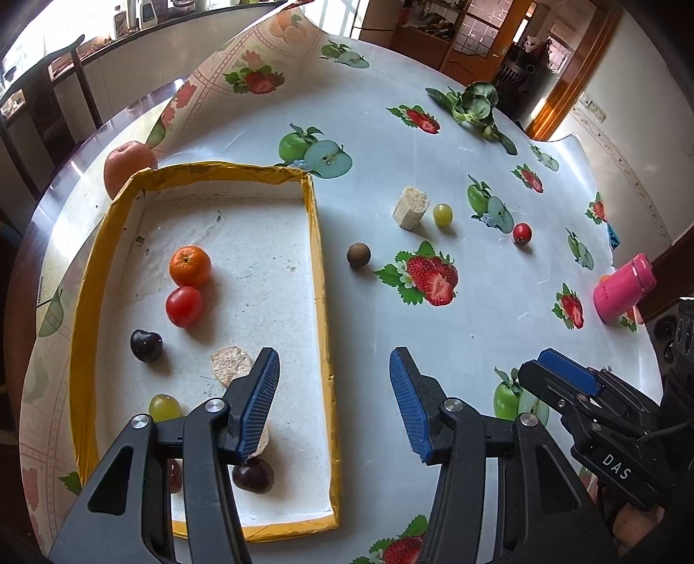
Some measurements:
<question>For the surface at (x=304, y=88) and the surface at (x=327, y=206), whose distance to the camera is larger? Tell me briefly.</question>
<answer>Looks like the surface at (x=304, y=88).</answer>
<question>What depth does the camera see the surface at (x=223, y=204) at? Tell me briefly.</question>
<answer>Around 24.3 cm.</answer>
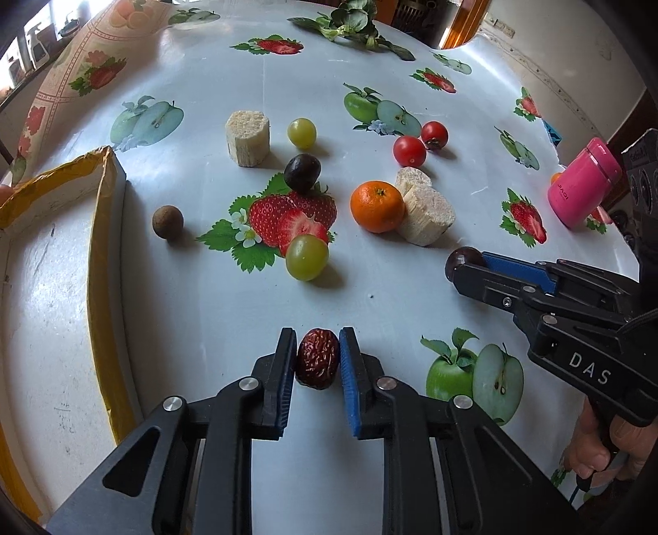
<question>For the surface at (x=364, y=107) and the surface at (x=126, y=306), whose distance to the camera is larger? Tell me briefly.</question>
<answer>Looks like the surface at (x=364, y=107).</answer>
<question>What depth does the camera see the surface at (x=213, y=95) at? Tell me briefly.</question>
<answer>Around 19.6 cm.</answer>
